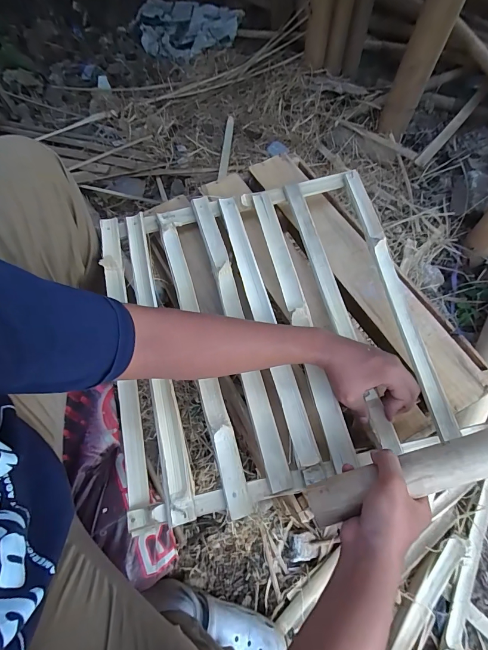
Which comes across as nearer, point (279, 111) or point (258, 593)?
point (258, 593)

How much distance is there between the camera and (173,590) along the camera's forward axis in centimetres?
64.9

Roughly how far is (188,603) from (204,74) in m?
1.694

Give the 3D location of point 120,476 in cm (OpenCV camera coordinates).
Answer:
(-19.8, 24.3, 54.7)

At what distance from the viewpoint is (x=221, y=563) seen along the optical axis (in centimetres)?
70.7

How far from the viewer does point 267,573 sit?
0.698 meters

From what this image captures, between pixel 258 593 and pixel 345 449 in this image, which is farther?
pixel 258 593

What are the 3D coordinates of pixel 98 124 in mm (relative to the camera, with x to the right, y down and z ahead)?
(-496, -681, 1157)

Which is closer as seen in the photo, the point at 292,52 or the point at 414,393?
the point at 414,393

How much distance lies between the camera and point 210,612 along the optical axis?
607 mm

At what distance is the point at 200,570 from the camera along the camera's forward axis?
700 mm

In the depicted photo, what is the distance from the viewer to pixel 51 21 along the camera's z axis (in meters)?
1.420

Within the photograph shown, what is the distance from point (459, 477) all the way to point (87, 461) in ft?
1.677

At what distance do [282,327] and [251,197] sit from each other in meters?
0.295

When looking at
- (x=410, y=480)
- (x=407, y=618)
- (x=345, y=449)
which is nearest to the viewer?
(x=410, y=480)

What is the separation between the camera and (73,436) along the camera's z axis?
1.812 feet

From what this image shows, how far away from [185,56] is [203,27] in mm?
205

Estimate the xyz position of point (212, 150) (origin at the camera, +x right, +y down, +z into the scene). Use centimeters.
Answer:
(-11.0, -60.2, 117.3)

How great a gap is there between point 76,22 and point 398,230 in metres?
1.634

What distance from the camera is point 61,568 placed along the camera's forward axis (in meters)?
0.382

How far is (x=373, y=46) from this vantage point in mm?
1382

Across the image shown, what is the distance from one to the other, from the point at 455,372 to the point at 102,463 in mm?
571

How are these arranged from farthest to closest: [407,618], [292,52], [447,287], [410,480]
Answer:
[292,52] > [447,287] > [407,618] > [410,480]
